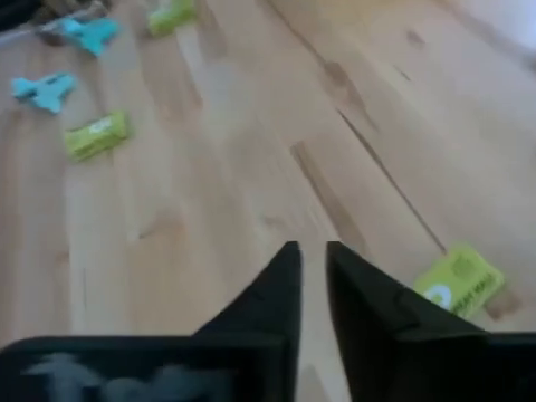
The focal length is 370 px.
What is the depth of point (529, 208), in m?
0.194
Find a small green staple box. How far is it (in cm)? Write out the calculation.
Position in the image: (101, 135)
Opposite edges: (66, 149), (127, 125)
Size in pixels = √((127 − 66)² + (149 − 125)²) = 66 px
Physical size ≈ 5.4 cm
Distance from the camera = focal length × physical size ÷ size in pixels = 370 × 5.4 ÷ 66 = 30.3 cm
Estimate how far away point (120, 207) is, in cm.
27.2
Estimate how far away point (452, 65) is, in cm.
25.8
